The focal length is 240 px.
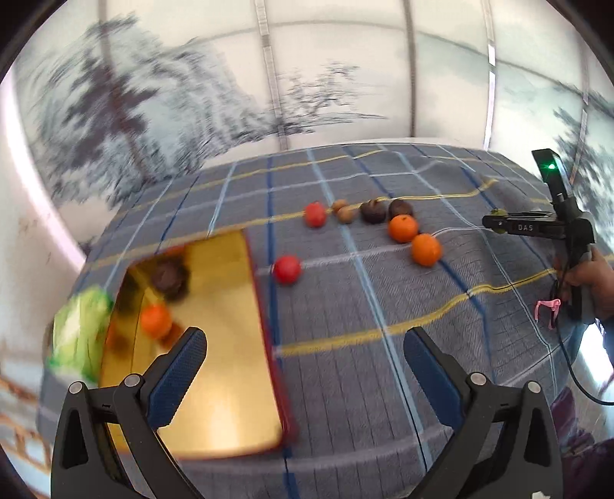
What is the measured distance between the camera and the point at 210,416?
0.527 ft

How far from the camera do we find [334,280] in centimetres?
25.9

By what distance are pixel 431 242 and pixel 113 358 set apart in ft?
1.216

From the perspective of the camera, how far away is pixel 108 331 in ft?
0.580

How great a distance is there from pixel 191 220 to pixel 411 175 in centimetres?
44.3

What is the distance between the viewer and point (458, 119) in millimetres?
704

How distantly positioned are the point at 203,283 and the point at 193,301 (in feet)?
0.093

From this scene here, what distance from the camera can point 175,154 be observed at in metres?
0.631

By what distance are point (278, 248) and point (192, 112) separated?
595mm

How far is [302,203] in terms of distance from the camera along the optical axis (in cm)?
38.5

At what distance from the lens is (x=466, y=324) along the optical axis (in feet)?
0.616

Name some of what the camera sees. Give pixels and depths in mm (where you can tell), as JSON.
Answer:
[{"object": "gold toffee tin", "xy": [230, 384], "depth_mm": 184}, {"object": "painted screen", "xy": [269, 96], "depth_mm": 605}, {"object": "dark fruit", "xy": [169, 275], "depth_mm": 258}, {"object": "green tissue pack", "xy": [79, 334]}]

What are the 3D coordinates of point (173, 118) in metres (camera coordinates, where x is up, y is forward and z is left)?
(0.439, 0.549, 0.407)

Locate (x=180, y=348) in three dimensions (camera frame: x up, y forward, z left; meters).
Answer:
(-0.036, 0.082, 0.051)

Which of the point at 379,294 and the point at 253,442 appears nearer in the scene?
the point at 253,442

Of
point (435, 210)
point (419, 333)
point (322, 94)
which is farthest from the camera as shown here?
point (322, 94)

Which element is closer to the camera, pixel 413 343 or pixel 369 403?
pixel 413 343

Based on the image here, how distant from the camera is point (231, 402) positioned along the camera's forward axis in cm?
17.1
